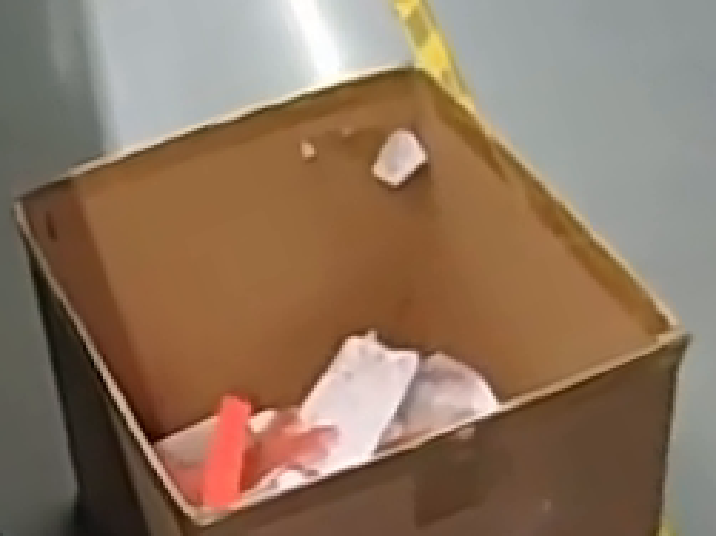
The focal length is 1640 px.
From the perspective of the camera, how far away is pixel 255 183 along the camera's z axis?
1.53 metres

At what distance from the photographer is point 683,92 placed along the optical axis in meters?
2.27

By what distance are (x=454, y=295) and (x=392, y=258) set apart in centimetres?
7.0

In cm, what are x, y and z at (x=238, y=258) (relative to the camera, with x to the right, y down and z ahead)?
(-11.3, -0.9, 155.2)

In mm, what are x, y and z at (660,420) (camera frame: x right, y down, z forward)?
(222, 113, 1244)

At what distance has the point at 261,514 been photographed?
116.5cm

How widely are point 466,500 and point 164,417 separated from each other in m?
0.44

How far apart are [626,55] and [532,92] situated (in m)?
0.14

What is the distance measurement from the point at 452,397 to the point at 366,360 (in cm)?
8.8

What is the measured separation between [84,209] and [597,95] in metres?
0.98

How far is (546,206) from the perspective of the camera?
1386 millimetres

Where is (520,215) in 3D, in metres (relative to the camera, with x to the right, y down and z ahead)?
(0.138, -0.045, 1.430)

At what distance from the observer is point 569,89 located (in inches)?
94.18

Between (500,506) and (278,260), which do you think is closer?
(500,506)

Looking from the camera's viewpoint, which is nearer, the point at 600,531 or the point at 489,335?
the point at 600,531

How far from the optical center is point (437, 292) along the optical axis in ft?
5.21

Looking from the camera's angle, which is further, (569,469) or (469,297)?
(469,297)

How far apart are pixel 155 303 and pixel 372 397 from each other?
221 millimetres

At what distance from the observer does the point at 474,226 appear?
4.947ft

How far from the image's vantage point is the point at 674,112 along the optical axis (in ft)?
7.25

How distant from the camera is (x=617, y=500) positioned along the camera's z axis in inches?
49.96
